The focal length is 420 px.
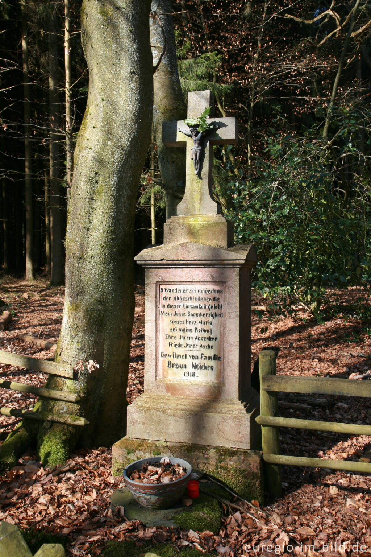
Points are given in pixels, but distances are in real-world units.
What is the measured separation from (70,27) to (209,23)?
4.33 meters

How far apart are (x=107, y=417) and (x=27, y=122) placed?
13082 mm

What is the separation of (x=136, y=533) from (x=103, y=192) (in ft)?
10.5

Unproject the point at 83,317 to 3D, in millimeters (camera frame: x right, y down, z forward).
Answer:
(-1104, 427, 4602)

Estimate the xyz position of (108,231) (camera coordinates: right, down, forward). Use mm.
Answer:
(-841, -510, 4602)

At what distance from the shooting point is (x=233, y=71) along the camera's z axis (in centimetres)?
1399

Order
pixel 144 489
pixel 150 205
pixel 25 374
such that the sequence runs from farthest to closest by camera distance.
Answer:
pixel 150 205
pixel 25 374
pixel 144 489

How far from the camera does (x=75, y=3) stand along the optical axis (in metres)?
12.8

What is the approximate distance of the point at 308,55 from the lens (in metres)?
12.6

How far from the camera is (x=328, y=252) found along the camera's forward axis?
7016 mm

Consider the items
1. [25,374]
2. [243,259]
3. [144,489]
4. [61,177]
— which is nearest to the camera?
[144,489]

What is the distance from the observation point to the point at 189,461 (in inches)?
159

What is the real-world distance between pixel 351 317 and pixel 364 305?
4.34ft

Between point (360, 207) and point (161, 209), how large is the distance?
1035cm

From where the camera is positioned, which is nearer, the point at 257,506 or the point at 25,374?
the point at 257,506

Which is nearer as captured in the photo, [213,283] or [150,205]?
[213,283]

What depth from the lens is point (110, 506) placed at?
351 centimetres

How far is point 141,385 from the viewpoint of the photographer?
6672 mm

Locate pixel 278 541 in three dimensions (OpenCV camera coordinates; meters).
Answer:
(0.69, 1.95, 3.14)

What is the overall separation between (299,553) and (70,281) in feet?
10.8

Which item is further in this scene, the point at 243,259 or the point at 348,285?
the point at 348,285

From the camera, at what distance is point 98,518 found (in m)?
3.44

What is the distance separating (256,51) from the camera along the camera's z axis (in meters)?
13.1
